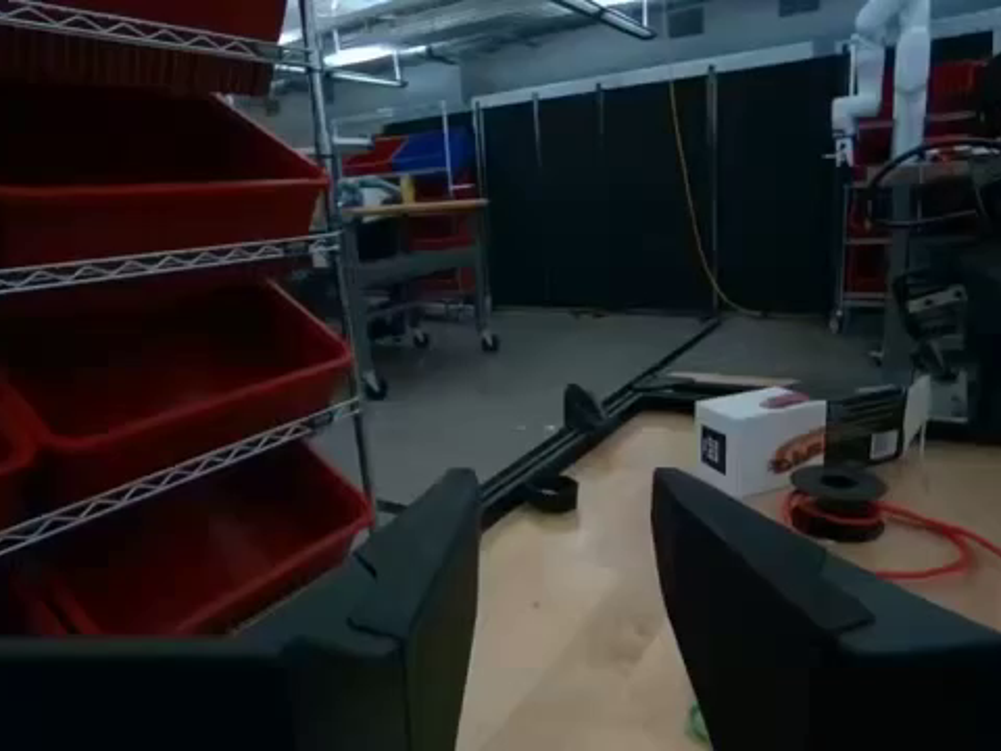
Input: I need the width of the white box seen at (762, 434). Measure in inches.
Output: Roughly 4 in.
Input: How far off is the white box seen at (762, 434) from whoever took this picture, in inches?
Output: Roughly 22 in.
